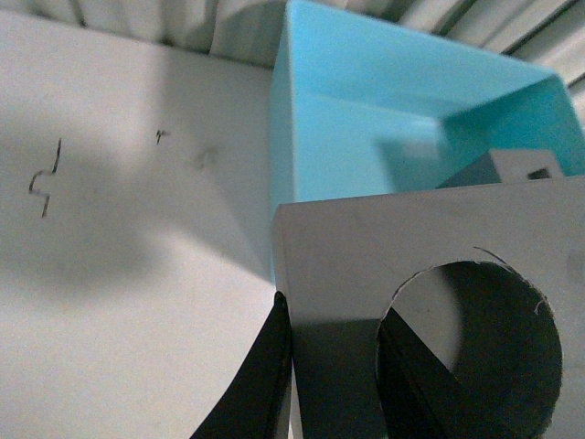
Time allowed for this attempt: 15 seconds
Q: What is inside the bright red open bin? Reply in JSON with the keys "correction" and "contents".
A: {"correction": "The open bin is light blue, not red.", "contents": "a grey blocky object"}
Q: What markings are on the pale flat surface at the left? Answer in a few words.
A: Thin, dark, jagged lines
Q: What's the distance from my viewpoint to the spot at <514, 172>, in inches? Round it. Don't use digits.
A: thirteen inches
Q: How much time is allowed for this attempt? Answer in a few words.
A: 15 seconds
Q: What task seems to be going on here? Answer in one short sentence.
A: A gripper seems to be moving a grey object into or out of an open container.
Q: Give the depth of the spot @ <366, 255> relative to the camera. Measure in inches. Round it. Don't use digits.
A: four inches
